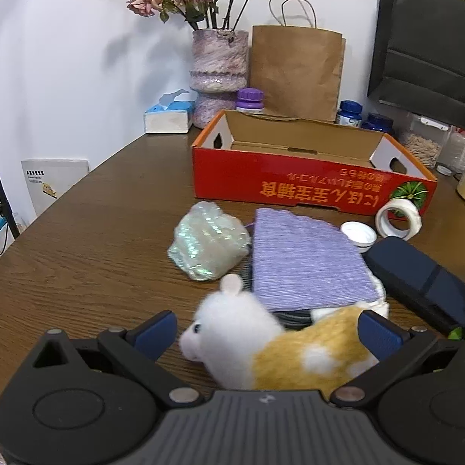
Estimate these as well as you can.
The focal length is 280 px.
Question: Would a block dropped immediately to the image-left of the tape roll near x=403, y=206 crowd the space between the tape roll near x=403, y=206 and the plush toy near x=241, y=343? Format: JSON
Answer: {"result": "yes"}

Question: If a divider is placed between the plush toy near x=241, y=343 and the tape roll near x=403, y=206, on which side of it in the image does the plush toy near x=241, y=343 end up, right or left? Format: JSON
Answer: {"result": "left"}

